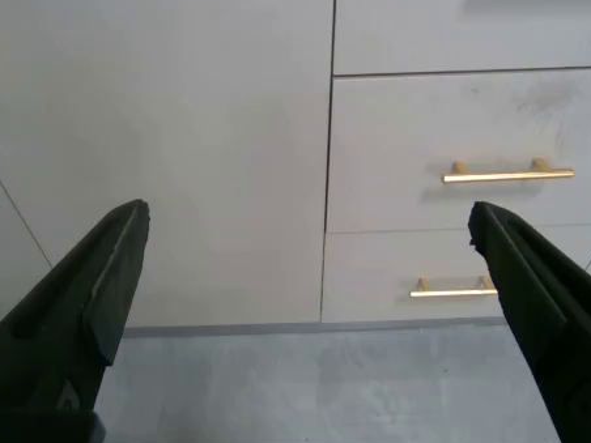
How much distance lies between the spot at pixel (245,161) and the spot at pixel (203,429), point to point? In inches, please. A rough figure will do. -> It's about 17 in.
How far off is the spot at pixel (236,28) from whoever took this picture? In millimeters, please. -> The depth is 411 mm.
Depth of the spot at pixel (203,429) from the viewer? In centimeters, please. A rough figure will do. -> Estimated at 68 cm.
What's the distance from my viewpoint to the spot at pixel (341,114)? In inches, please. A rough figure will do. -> Roughly 19 in.
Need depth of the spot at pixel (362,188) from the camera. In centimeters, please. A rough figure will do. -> It's about 58 cm away.
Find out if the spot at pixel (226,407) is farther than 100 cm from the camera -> no
